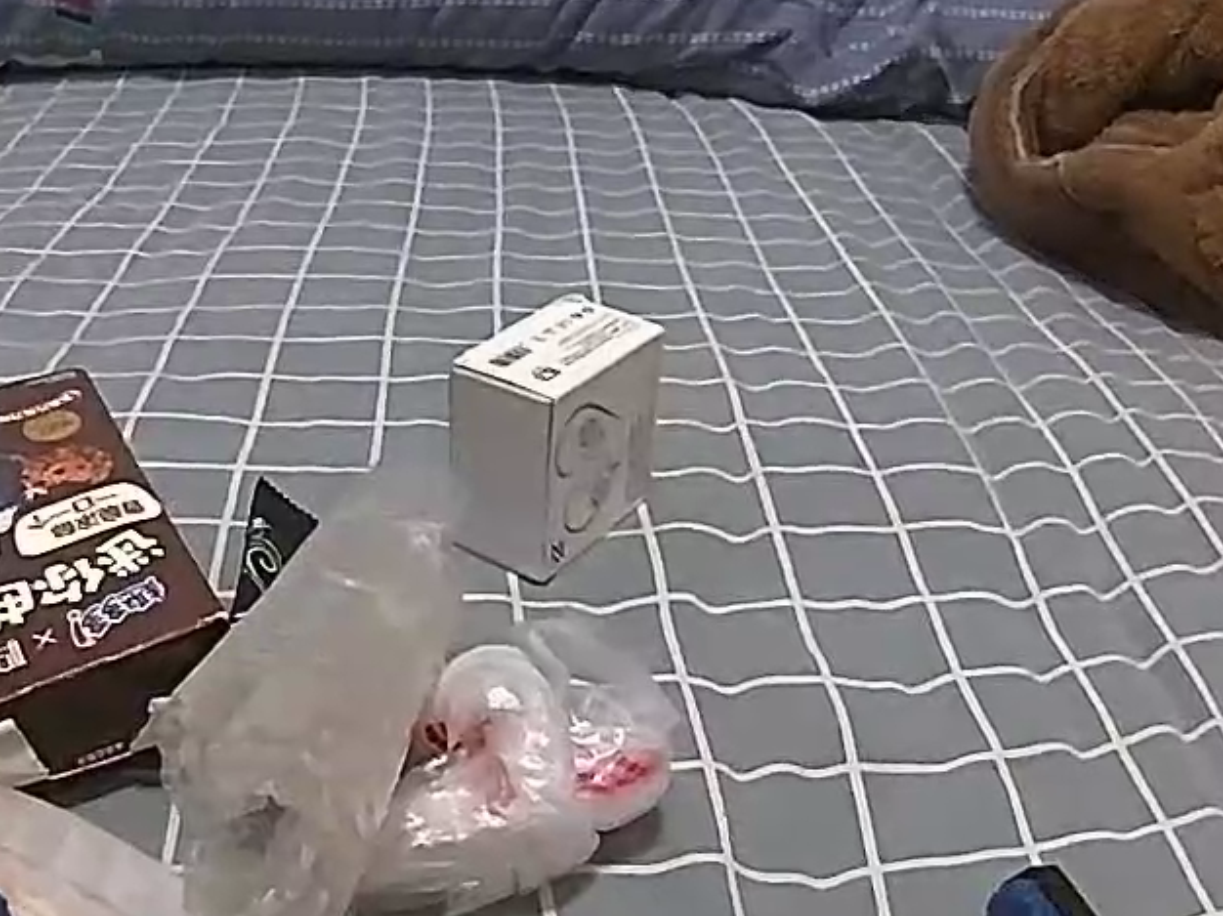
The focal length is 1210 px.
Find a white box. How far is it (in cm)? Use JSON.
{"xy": [549, 405], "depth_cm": 36.2}
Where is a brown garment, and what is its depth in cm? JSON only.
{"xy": [1200, 131], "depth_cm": 58.0}
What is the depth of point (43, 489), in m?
0.347
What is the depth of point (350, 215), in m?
0.669
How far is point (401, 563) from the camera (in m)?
0.280
